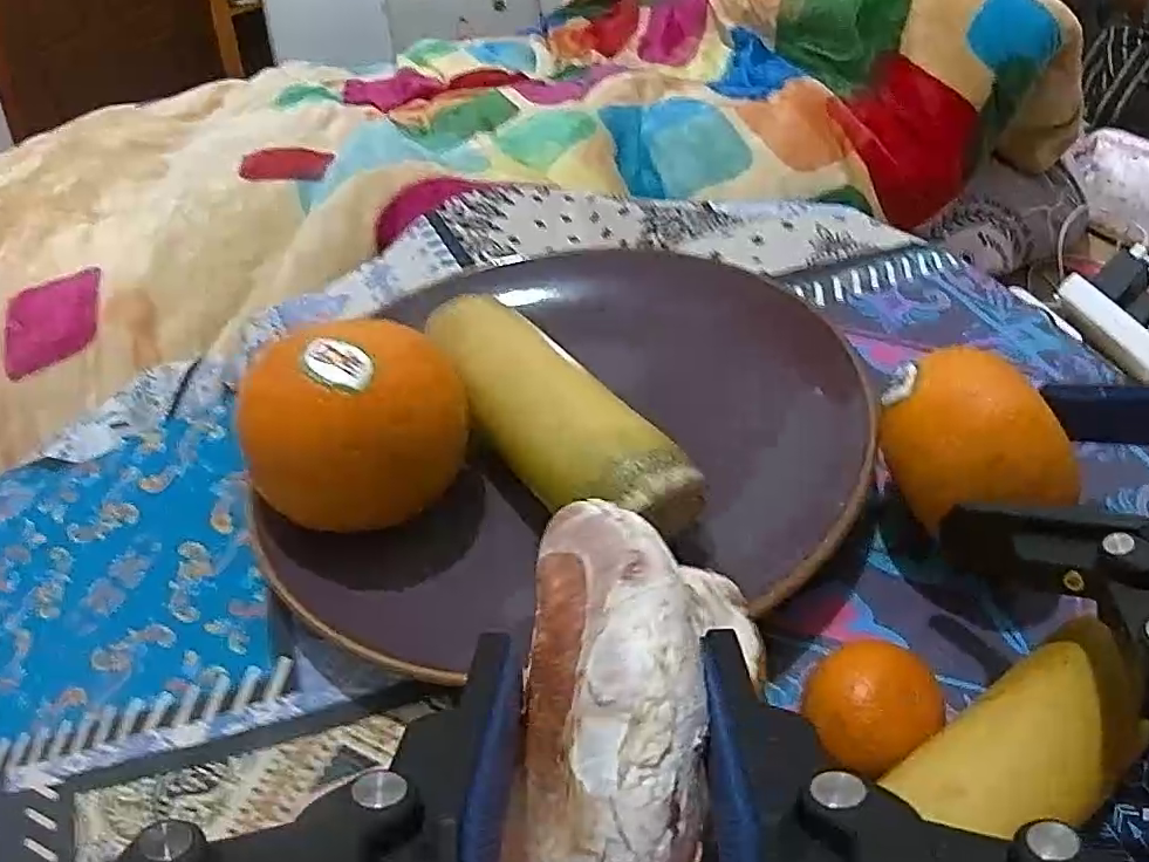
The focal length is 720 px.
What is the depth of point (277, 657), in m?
0.180
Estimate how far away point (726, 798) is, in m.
0.084
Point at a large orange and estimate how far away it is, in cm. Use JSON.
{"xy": [351, 417], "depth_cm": 16.6}
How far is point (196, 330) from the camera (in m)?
0.405
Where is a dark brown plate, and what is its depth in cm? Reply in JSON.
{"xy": [710, 348], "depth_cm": 25.1}
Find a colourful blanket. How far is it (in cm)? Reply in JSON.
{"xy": [111, 247], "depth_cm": 43.3}
